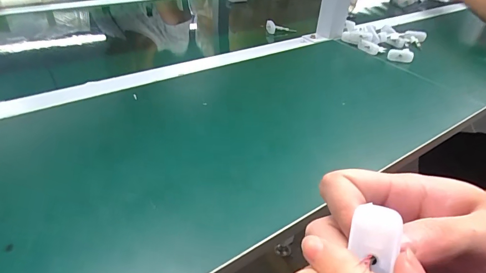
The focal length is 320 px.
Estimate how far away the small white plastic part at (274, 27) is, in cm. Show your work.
Endpoints: (266, 20), (295, 32)
True size: about 6.8 cm
Size in pixels = sqrt((295 - 266)^2 + (32 - 20)^2) = 31 px
Distance = focal length * true size / size in pixels = 320 * 6.8 / 31 = 70.2 cm
